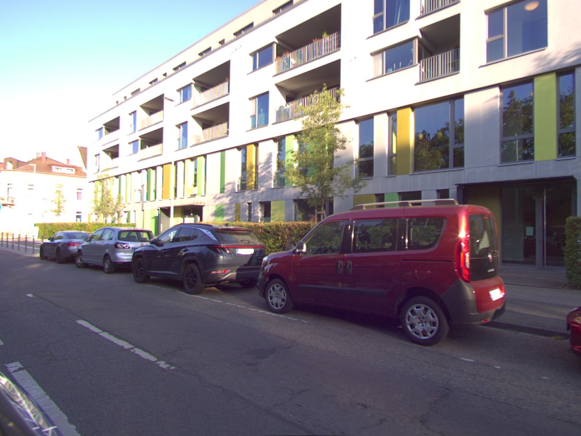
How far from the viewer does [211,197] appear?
26434 millimetres

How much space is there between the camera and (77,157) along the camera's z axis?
6739cm

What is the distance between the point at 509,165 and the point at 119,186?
3613cm

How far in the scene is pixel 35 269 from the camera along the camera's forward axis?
1227 cm

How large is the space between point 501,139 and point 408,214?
35.8 feet

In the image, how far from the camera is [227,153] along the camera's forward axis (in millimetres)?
25225

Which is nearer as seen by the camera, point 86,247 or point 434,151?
point 86,247

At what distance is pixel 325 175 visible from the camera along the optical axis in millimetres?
15399

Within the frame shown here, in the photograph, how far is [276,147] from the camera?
2237cm

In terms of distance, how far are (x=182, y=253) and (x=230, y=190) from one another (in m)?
16.5

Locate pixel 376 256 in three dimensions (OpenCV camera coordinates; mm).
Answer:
(1227, 538, 5121)

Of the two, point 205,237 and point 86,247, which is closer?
point 205,237

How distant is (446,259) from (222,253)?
5.04 meters

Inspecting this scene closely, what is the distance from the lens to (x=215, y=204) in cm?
2607

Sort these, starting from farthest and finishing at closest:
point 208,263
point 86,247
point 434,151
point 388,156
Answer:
point 434,151 → point 388,156 → point 86,247 → point 208,263

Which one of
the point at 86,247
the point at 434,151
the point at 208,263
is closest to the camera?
the point at 208,263

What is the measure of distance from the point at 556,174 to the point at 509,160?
1.55 metres

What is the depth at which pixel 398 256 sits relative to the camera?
4917 mm

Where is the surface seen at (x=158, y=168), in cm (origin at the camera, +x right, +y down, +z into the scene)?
(-1146, -423, 3226)

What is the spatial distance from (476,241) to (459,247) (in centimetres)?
21

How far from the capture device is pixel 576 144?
11.6 metres

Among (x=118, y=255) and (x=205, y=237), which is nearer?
(x=205, y=237)

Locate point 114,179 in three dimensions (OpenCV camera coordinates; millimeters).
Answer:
(-16187, -3463, 34175)
